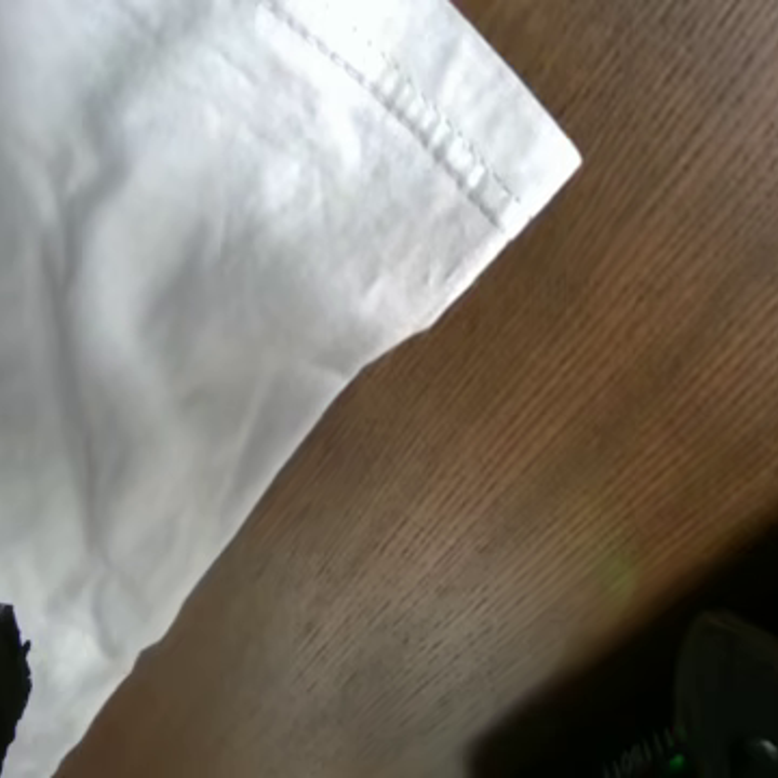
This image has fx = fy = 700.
> how far to the white cloth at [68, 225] from gripper tips in each direction
(in cm) No need to be exact.
left: 6 cm; up: 4 cm; forward: 8 cm
